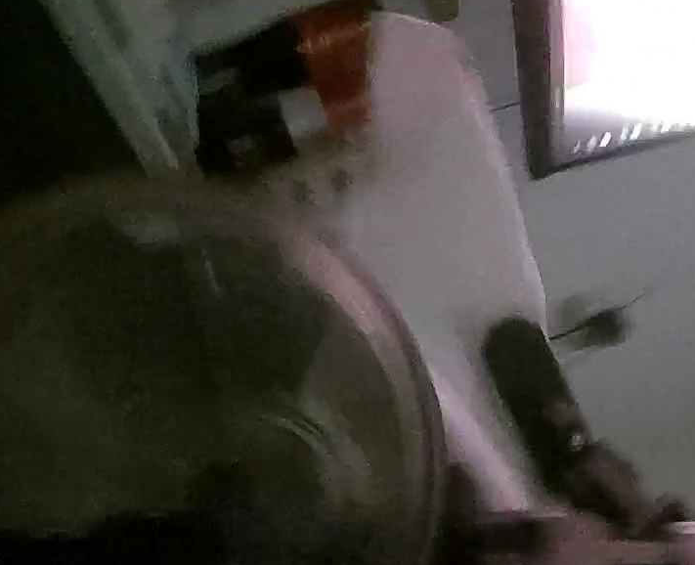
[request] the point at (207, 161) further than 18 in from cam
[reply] yes
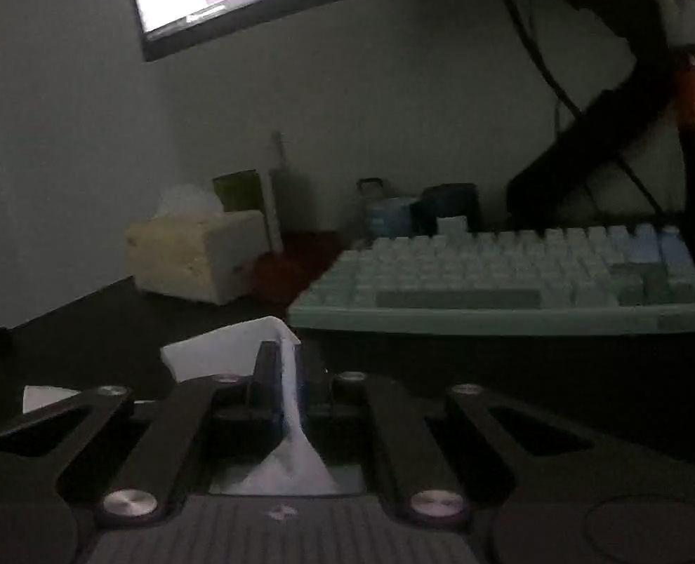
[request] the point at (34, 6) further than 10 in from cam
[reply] yes
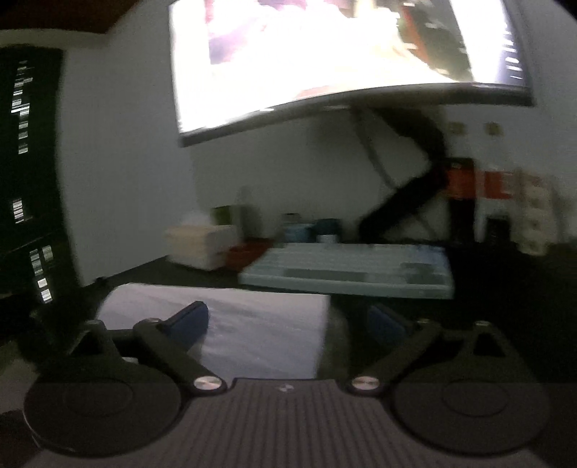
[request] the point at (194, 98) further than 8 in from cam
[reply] yes
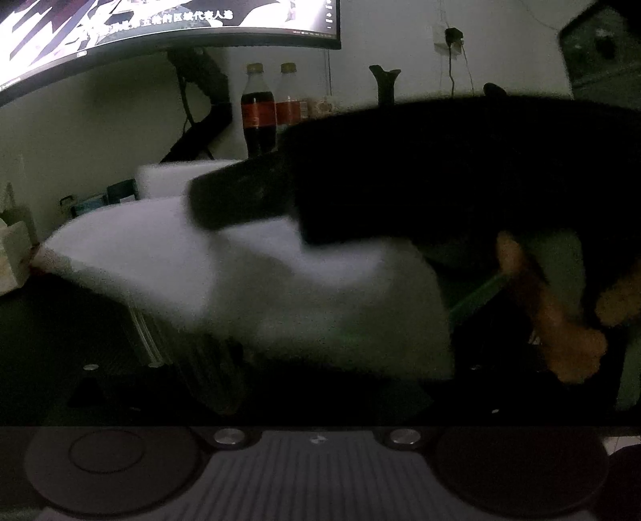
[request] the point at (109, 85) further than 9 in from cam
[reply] yes
